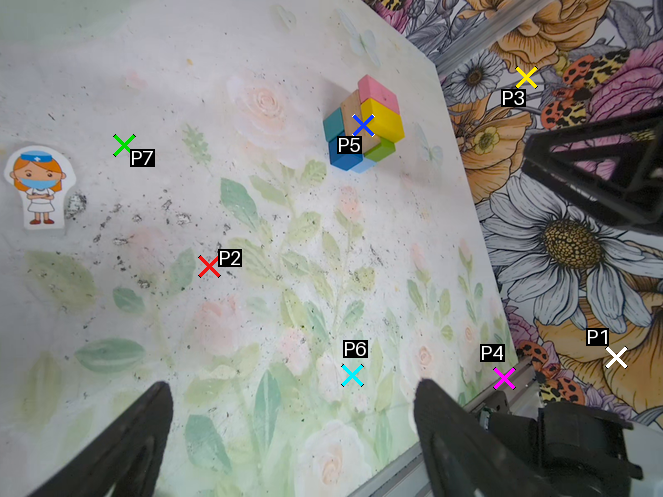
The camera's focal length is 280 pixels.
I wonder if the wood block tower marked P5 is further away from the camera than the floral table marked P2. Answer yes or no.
yes

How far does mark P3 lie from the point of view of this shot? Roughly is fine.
0.70 m

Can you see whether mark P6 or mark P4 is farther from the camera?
mark P4

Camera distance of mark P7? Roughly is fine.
0.19 m

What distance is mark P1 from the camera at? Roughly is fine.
0.61 m

